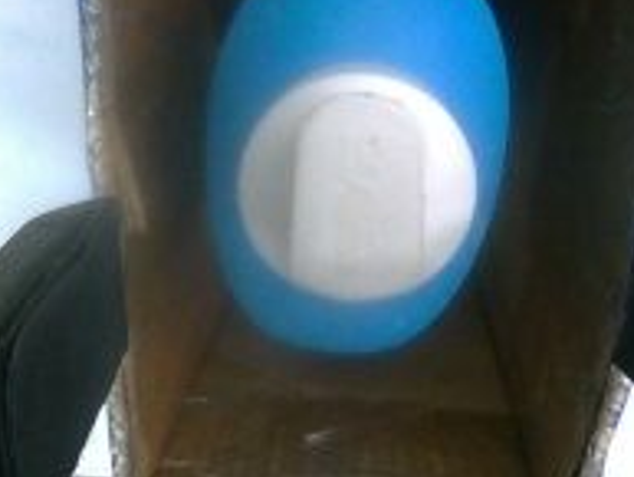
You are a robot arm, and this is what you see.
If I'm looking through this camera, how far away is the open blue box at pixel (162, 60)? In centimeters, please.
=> 14.7 centimeters.
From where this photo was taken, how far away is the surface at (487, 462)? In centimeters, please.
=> 17.1 centimeters.
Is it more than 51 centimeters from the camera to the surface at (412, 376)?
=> No.
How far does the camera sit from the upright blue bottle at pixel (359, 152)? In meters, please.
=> 0.089 meters.
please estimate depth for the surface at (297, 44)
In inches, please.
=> 4.1 inches.
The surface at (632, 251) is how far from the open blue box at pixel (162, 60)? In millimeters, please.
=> 97 millimeters.
